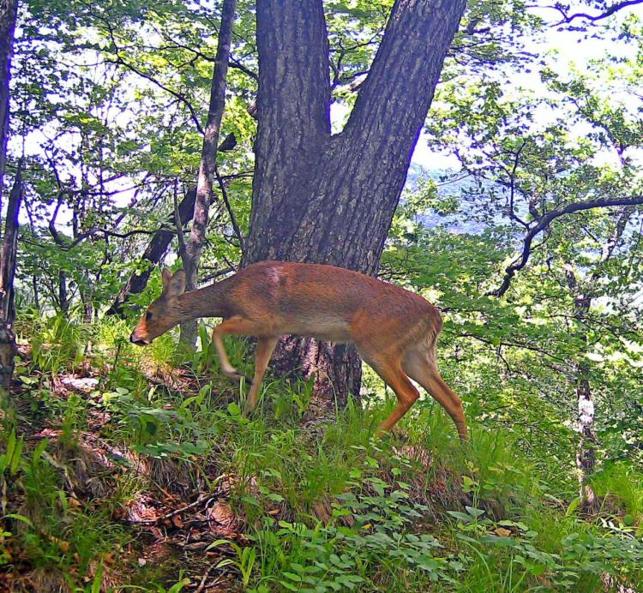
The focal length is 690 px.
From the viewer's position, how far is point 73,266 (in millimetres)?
9219

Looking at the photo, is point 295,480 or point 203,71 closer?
point 295,480

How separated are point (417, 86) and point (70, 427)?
4.20 meters

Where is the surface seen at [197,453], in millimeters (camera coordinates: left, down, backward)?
(687, 873, -3854)

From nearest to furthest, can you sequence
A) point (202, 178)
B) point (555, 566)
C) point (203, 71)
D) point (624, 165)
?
point (555, 566)
point (202, 178)
point (203, 71)
point (624, 165)

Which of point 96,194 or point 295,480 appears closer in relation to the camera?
point 295,480

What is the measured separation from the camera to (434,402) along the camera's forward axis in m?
6.17

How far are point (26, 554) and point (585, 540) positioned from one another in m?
3.05

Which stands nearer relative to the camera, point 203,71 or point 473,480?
point 473,480

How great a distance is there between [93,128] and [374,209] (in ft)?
24.1

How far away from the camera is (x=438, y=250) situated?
1116cm

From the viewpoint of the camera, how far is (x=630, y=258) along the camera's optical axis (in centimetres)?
1372

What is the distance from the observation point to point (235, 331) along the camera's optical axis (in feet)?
17.7

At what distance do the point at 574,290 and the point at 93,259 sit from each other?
885cm

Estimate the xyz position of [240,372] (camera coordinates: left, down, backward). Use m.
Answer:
(0.63, 0.59, -5.43)

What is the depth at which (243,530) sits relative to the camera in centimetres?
375

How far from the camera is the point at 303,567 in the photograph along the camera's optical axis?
10.4 feet

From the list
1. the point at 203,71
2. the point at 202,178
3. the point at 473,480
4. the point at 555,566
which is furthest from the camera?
the point at 203,71

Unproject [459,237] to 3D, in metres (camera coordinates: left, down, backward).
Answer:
(-2.51, -1.06, -12.57)

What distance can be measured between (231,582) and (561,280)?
1649 centimetres

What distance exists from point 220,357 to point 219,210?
10481 mm

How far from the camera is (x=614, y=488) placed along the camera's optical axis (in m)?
6.07

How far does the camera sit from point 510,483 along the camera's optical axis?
15.9ft
